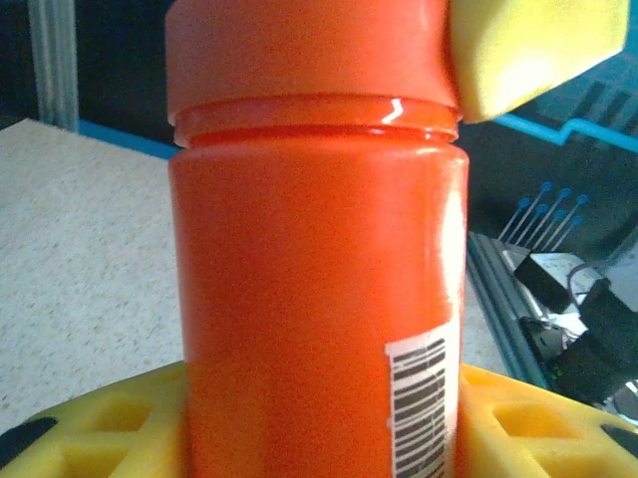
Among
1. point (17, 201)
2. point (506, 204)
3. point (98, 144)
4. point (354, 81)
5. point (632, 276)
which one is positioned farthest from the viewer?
point (506, 204)

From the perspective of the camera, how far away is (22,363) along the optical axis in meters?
0.295

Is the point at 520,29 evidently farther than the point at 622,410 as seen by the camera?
No

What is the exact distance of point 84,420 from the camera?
0.062m

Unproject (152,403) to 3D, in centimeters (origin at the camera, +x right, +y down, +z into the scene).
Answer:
(-2.9, 2.9, 6.7)

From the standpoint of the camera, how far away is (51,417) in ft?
0.203

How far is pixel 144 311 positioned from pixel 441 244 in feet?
1.209

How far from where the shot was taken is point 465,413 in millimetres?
64

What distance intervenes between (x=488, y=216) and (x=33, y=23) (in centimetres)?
76.4

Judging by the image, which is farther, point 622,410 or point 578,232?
point 578,232

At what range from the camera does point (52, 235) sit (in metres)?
0.408

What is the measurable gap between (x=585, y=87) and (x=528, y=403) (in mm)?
674

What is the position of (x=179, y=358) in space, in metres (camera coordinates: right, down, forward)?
(-0.122, 0.106, 0.340)

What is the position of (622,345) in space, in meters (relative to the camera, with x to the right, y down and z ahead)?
(0.300, 0.105, 0.379)

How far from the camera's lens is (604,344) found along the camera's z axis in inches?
15.64

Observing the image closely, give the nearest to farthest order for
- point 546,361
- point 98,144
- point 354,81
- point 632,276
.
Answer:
point 354,81
point 632,276
point 546,361
point 98,144

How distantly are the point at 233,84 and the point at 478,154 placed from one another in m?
0.659

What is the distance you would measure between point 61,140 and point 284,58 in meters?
0.640

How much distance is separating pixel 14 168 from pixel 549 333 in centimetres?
72.8

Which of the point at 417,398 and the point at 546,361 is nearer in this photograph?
the point at 417,398

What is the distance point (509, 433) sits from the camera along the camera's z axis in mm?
66

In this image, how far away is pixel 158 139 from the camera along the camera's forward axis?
2.147 ft

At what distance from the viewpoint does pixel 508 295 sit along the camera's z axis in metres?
0.588
